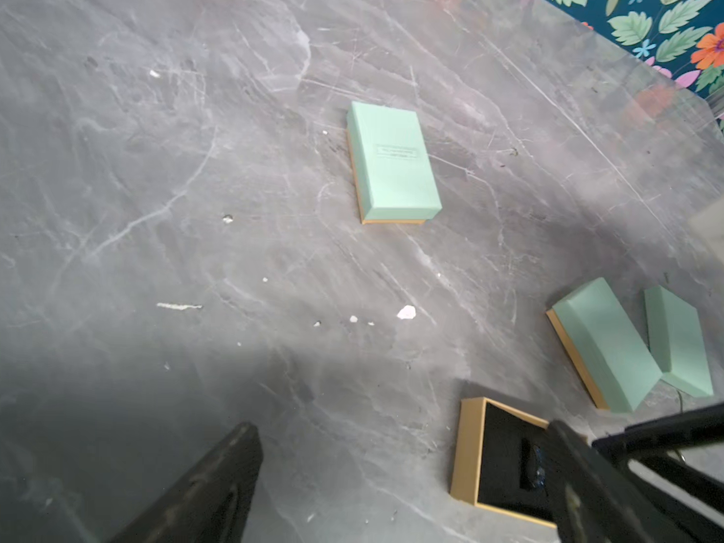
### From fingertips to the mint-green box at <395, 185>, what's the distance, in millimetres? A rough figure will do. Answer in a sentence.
The fingertips are 147mm from the mint-green box at <395, 185>.

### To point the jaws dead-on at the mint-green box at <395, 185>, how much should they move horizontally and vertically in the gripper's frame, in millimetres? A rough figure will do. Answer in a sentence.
The in-plane displacement from the gripper axis to the mint-green box at <395, 185> amounts to 8mm left and 28mm up.

